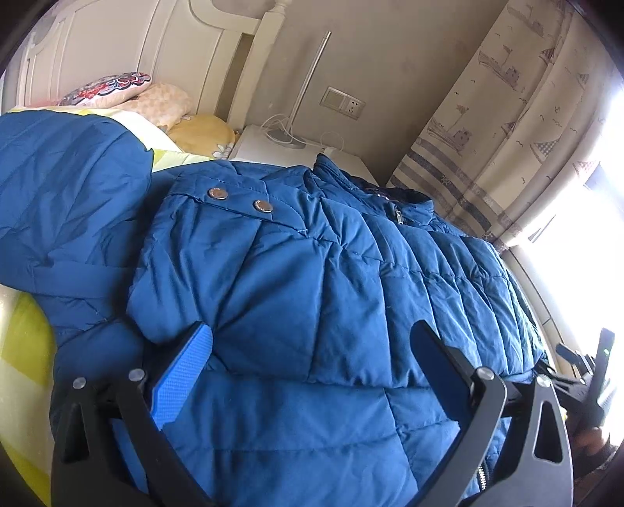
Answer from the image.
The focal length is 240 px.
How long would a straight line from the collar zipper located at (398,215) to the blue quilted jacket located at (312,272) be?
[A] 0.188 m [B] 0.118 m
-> A
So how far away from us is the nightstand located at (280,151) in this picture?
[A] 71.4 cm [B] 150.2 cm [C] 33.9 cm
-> A
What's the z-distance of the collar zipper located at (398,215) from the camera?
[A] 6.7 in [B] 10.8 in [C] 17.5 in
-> B
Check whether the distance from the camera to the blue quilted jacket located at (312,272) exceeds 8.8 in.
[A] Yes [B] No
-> B
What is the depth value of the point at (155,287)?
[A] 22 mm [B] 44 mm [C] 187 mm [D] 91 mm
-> D
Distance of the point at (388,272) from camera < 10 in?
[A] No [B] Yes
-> B
